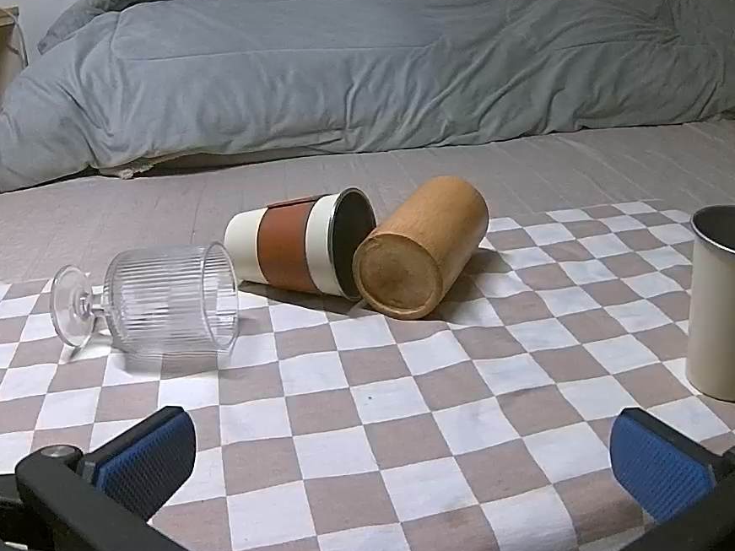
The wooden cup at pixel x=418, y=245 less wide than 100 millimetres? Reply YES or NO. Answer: YES
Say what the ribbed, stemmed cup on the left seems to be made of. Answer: Clear glass or plastic
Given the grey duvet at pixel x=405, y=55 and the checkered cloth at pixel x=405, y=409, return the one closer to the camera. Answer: the checkered cloth
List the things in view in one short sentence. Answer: A clear stemmed cup, a cream-and-brown cup, a wooden cup and a cream metal-rimmed cup are on a checkered cloth, with a grey duvet behind and two blue-padded gripper fingers in front.
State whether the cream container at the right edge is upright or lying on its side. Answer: Upright
